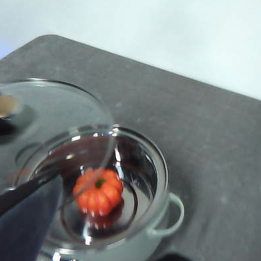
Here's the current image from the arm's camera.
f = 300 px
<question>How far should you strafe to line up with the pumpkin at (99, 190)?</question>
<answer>Left 0.111 m</answer>
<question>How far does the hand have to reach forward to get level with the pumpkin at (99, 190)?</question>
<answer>0.301 m</answer>
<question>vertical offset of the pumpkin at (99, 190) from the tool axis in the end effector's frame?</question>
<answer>Down 0.215 m</answer>
